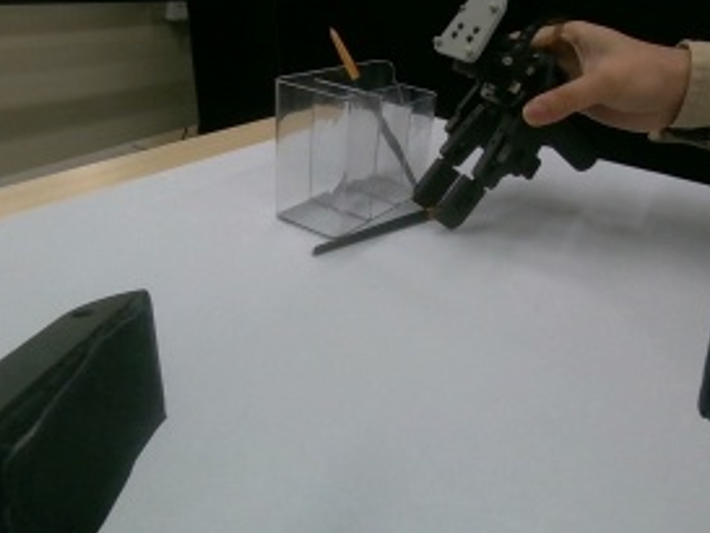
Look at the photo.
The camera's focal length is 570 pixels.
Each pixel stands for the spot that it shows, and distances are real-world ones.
From the point at (557, 232) to the point at (261, 214) it is 9 in.
From the point at (407, 380) to the point at (256, 401) it is 3 in.
From the point at (362, 401) to the point at (266, 3) it is 53 in.
